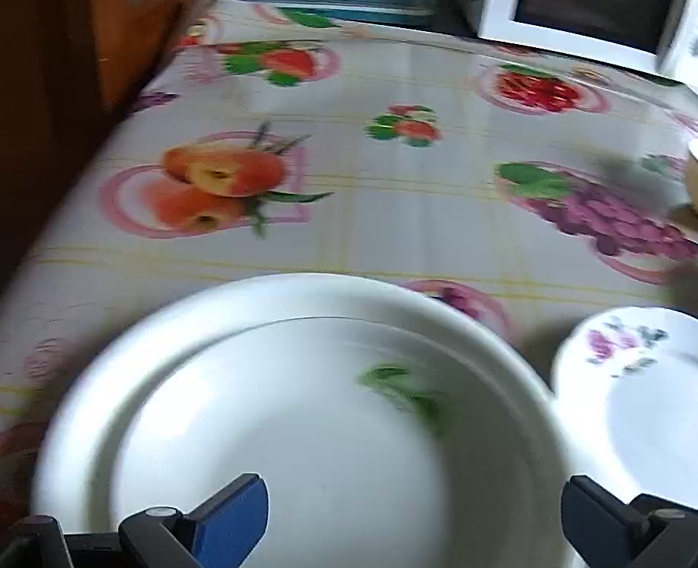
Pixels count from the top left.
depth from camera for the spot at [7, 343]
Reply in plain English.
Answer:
Estimated at 29.8 centimeters.
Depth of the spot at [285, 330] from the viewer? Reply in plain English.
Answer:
Approximately 28.1 centimeters.
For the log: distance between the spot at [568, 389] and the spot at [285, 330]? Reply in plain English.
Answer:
Close to 14.9 centimeters.
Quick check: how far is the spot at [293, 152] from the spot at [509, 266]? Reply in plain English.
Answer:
21.6 centimeters
